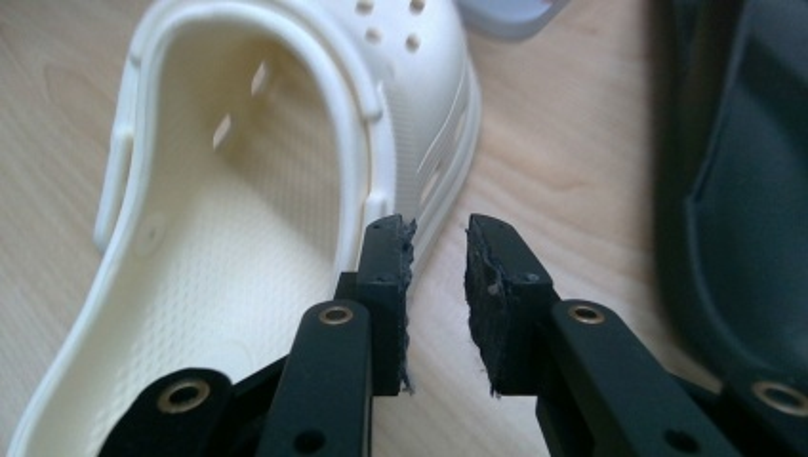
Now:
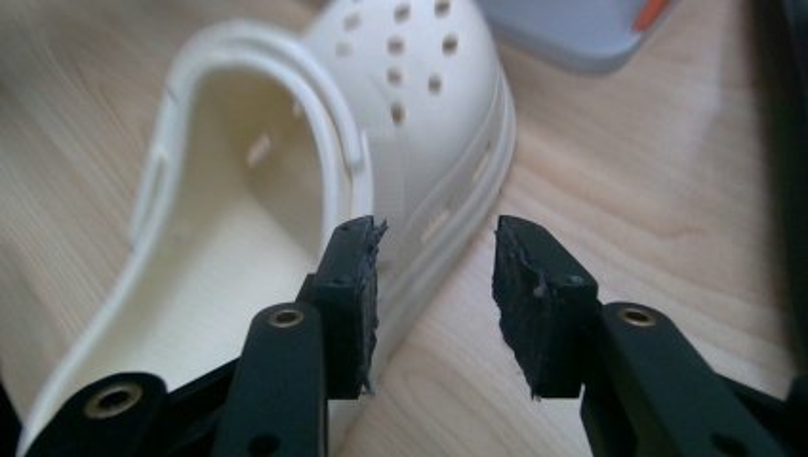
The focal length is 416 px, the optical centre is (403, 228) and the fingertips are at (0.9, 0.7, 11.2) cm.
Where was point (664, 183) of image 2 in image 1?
[561, 141]
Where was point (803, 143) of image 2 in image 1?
[675, 106]
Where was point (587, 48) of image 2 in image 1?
[502, 14]
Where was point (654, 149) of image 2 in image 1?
[555, 110]
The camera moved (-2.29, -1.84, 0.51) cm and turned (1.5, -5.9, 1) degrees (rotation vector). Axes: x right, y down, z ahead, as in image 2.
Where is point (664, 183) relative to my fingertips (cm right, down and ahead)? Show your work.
Match in image 1: (561, 141)
Lens distortion: small
Corrected for the turn = (561, 141) rotated by (-1.5, 5.9, -1) degrees = (610, 145)
Parallax in x = 610 - 664 = -54 px
Pixels from centre = 610 - 403 = 207 px
Depth = (focal length · move right - pixels from centre · move ahead) / parallax = (416 · (-2.29) - 207 · 0.51) / (-54) = (-952.64 - 105.57) / (-54) = -1058.21 / (-54) = 19.6 cm
Right of the camera = (x - centre x) · depth / focal length = (664 - 403) · 19.6 / 416 = 12.3 cm
Down from the camera = (y - centre y) · depth / focal length = (183 - 228) · 19.6 / 416 = -2.1 cm
From the fingertips = (right, down, depth) - fingertips = (12.3, -2.1, 19.6) - (0.9, 0.7, 11.2) = (11.4, -2.8, 8.4) cm
Would closing now pinch that exact spot? no
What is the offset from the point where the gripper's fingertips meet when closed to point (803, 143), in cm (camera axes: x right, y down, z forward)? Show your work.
Match in image 1: (675, 106)
Lens distortion: small
Corrected for the turn = (675, 106) rotated by (-1.5, 5.9, -1) degrees = (736, 103)
Parallax in x = 736 - 803 = -67 px
Pixels from centre = 736 - 403 = 333 px
Depth = (focal length · move right - pixels from centre · move ahead) / parallax = (416 · (-2.29) - 333 · 0.51) / (-67) = (-952.64 - 169.83) / (-67) = -1122.47 / (-67) = 16.8 cm
Right of the camera = (x - centre x) · depth / focal length = (803 - 403) · 16.8 / 416 = 16.2 cm
Down from the camera = (y - centre y) · depth / focal length = (143 - 228) · 16.8 / 416 = -3.4 cm
From the fingertips = (right, down, depth) - fingertips = (16.2, -3.4, 16.8) - (0.9, 0.7, 11.2) = (15.3, -4.1, 5.6) cm
Would closing now pinch that exact spot? no
